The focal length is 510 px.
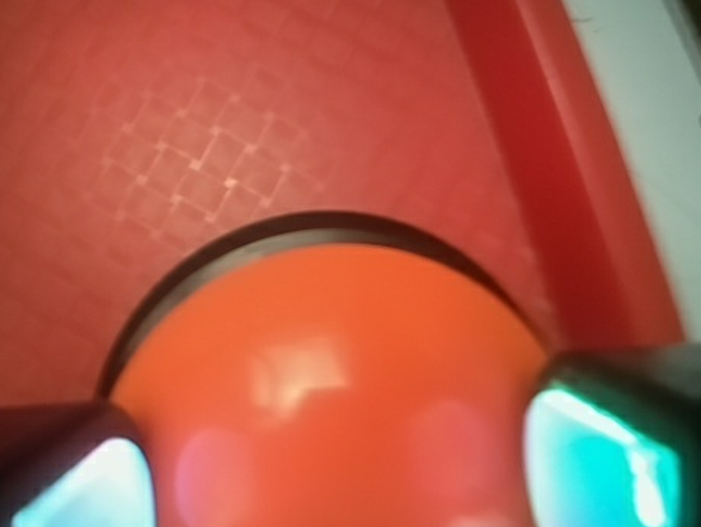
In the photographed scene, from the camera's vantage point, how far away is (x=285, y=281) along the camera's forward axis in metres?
0.07

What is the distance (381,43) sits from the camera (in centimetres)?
11.0

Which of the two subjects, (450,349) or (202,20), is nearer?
(450,349)

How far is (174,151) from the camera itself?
10.3 centimetres

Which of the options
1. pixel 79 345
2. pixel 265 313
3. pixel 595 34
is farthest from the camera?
pixel 595 34

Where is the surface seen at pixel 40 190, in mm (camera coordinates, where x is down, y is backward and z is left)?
(-15, -99, 63)

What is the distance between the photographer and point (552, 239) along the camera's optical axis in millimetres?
103

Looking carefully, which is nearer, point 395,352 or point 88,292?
point 395,352

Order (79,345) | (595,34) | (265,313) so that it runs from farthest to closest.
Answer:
(595,34)
(79,345)
(265,313)

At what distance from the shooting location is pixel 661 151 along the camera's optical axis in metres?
0.12

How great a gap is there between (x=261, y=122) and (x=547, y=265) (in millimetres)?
67

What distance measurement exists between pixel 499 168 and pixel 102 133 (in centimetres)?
8.4

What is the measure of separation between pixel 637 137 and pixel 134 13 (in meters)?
0.12

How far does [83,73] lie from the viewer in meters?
0.10

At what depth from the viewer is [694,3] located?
0.396ft

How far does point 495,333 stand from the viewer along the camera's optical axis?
77 mm

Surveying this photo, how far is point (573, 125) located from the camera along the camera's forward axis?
9.4 centimetres

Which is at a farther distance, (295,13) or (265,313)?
(295,13)

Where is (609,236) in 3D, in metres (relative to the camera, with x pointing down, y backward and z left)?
(-0.005, -0.092, -0.048)

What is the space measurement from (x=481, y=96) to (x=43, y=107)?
0.09 meters

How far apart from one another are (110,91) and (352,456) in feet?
0.28

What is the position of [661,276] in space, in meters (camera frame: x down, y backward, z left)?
(0.002, -0.092, -0.057)

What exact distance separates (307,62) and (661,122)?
8.4cm
